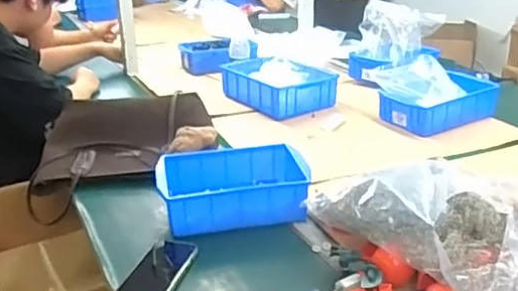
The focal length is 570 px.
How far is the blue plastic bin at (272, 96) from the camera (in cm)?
158.0
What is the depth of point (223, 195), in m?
0.956
